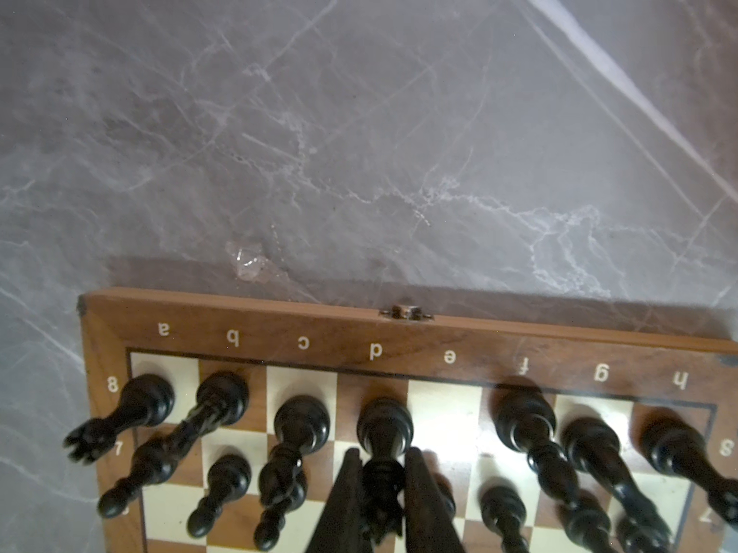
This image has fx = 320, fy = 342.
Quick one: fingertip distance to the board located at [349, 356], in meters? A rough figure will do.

0.03 m

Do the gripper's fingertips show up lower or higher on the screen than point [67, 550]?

higher

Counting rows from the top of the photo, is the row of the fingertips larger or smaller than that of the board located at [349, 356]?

larger

